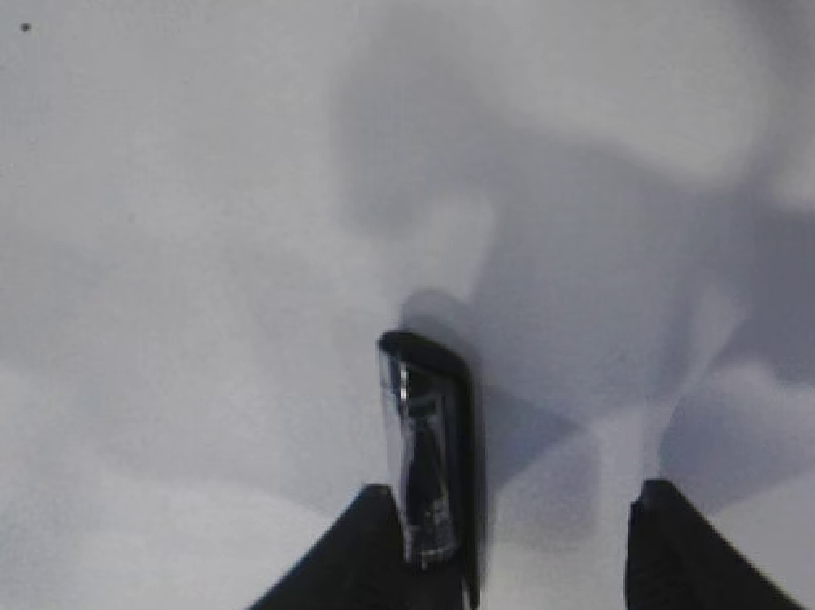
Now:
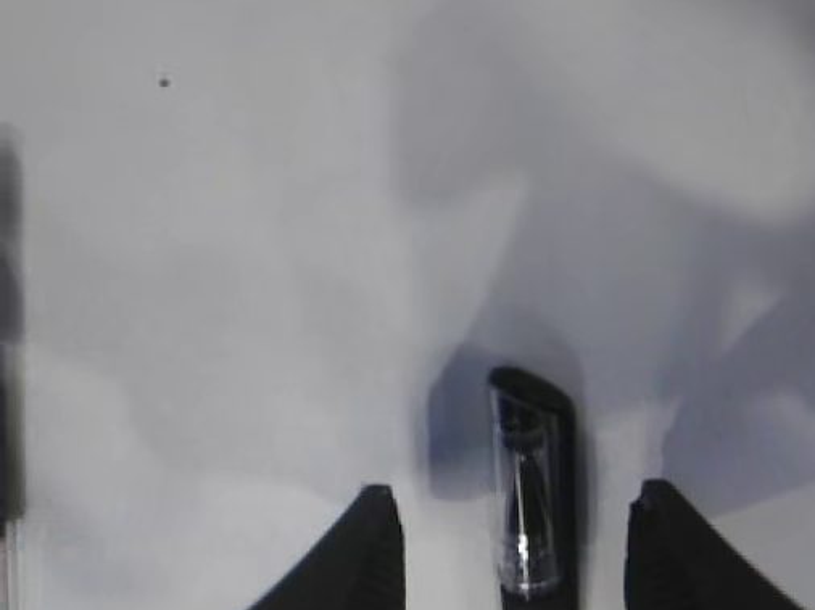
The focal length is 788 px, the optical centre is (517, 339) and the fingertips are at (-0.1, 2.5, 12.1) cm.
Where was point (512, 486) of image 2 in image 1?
[408, 455]
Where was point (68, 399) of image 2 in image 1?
out of view
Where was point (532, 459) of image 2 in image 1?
[426, 425]
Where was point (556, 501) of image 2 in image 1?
[452, 466]
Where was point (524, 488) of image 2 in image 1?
[418, 455]
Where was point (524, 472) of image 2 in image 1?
[418, 439]
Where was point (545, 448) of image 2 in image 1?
[439, 413]
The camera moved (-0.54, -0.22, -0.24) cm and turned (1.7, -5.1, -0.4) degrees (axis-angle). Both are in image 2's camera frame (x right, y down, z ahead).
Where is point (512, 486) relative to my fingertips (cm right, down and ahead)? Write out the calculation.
Match in image 1: (408, 455)
Lens distortion: small
Without the rotation = (408, 455) rotated by (-1.7, 5.1, 0.4) degrees = (478, 477)
Parallax in x = 478 - 512 = -34 px
Pixels from centre = 478 - 517 = -39 px
Depth = (focal length * move right - pixels from centre * move ahead) / parallax = (788 * (-0.54) - (-39) * (-0.24)) / (-34) = (-425.52 - 9.36) / (-34) = -434.88 / (-34) = 12.8 cm
Right of the camera = (x - centre x) * depth / focal length = (512 - 517) * 12.8 / 788 = -0.1 cm
Down from the camera = (y - centre y) * depth / focal length = (486 - 339) * 12.8 / 788 = 2.4 cm
From the fingertips = (right, down, depth) - fingertips = (-0.1, 2.4, 12.8) - (-0.1, 2.5, 12.1) = (0.0, -0.1, 0.7) cm
If I closed now, would that point be between the fingertips? maybe
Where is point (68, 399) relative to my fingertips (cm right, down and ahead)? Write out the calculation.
Match in image 1: out of view, so can't triangulate
Depth by eye ≈ 13.6 cm
Right of the camera = (x - centre x) * depth / focal length = (68 - 517) * 13.6 / 788 = -7.7 cm
Down from the camera = (y - centre y) * depth / focal length = (399 - 339) * 13.6 / 788 = 1.0 cm
From the fingertips = (right, down, depth) - fingertips = (-7.7, 1.0, 13.6) - (-0.1, 2.5, 12.1) = (-7.6, -1.5, 1.5) cm
If I closed now, would that point be between the fingertips? no
